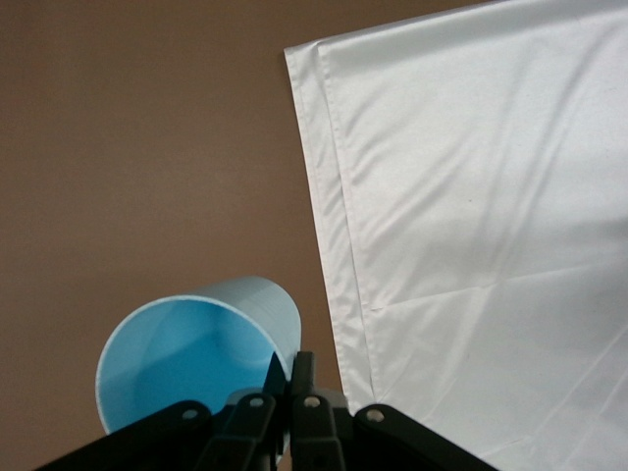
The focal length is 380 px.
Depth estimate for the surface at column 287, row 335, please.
16.2 centimeters.
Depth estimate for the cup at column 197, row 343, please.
20.2 centimeters.
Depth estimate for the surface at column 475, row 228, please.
49.3 centimeters.
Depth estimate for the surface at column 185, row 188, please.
50.7 centimeters.
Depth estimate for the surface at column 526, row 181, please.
48.1 centimeters.
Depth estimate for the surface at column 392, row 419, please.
10.8 centimeters.
